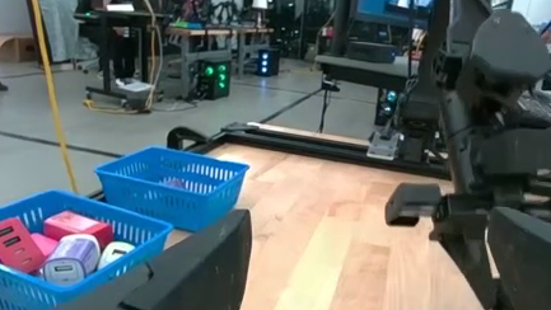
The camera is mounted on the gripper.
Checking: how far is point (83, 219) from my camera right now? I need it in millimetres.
Roughly 407 millimeters.
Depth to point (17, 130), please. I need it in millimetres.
Roughly 3332 millimeters.
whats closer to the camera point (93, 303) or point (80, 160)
Point (93, 303).
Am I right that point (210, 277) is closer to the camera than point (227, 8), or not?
Yes.
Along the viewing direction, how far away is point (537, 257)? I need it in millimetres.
Roughly 79 millimeters.
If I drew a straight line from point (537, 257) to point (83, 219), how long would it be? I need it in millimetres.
Roughly 403 millimeters.
